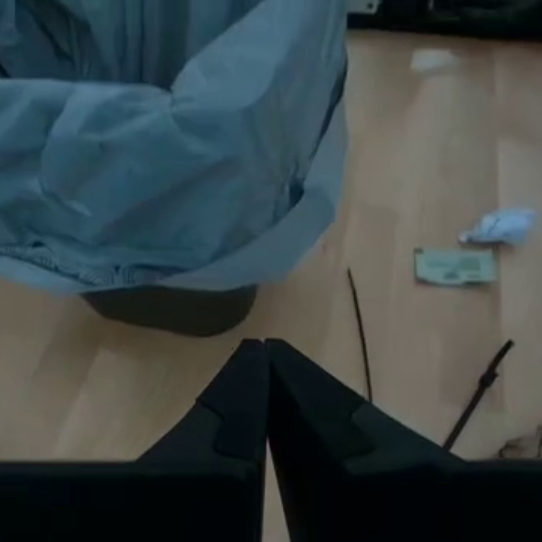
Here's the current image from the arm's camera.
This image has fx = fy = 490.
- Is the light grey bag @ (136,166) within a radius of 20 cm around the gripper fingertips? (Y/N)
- Y
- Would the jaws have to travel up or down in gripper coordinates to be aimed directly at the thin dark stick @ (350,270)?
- The gripper should go down.
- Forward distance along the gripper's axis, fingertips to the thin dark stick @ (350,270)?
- Still 11.6 in.
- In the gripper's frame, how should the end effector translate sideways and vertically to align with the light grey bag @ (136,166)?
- Move 1.9 in left and 1.1 in up.
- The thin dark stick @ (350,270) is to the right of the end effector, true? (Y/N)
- Y
